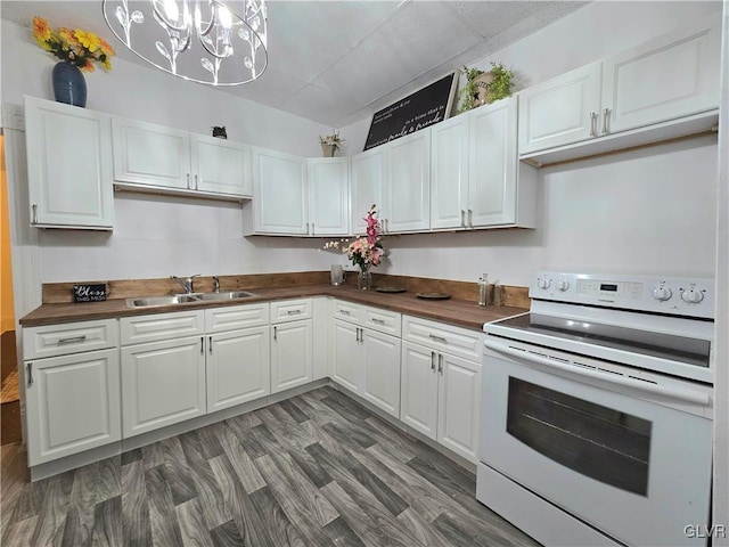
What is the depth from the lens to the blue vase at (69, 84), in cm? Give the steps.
Edges: (69, 62), (70, 105)
Real span parallel to the image plane ≈ 28.3 cm
Span in the image = √((70 − 69)² + (105 − 62)²) = 43 px
Focal length ≈ 310 px
Distance from the camera = focal length × real span ÷ span in the image = 310 × 28.3 ÷ 43 = 204.0 cm
